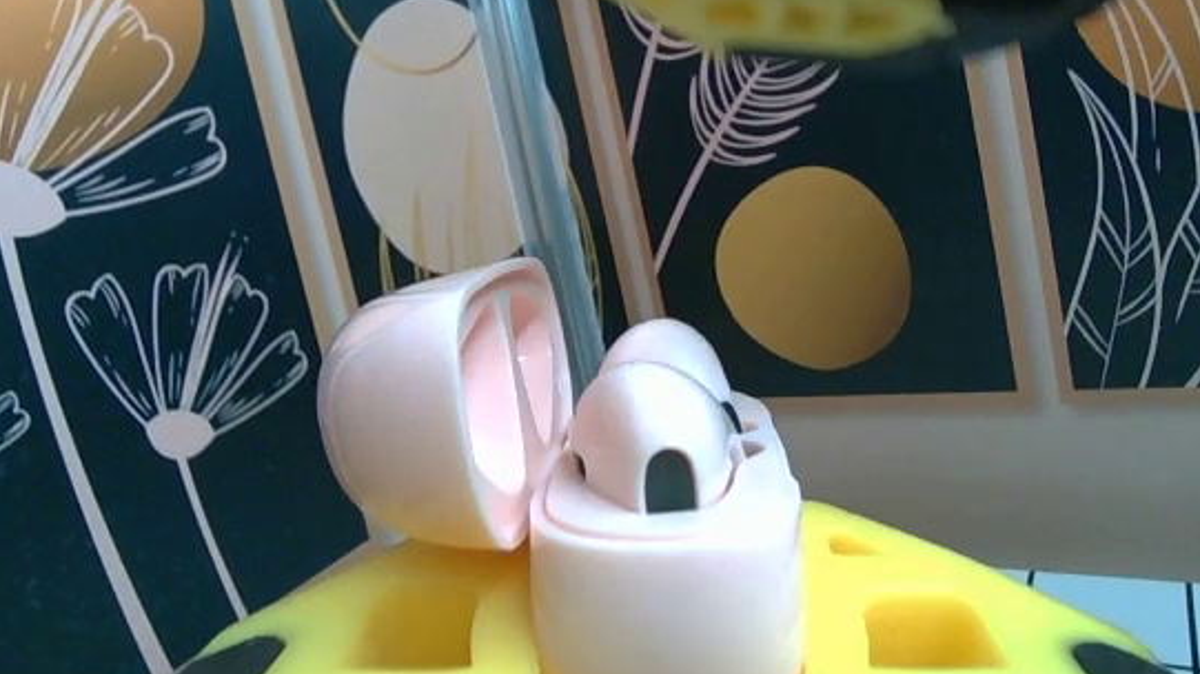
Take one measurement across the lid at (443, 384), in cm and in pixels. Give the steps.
Actual size ≈ 2.3 cm
Edge pixels: (418, 283), (483, 546)
Size in pixels = √((483 - 418)² + (546 - 283)²) = 271 px
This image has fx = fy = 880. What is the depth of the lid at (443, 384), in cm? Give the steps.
Depth = focal length × actual size / size in pixels = 880 × 2.3 / 271 = 7.5 cm
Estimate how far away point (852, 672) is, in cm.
6.0
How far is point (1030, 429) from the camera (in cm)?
69.7
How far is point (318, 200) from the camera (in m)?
0.659
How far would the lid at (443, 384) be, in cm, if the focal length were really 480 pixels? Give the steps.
Depth = focal length × actual size / size in pixels = 480 × 2.3 / 271 = 4.1 cm
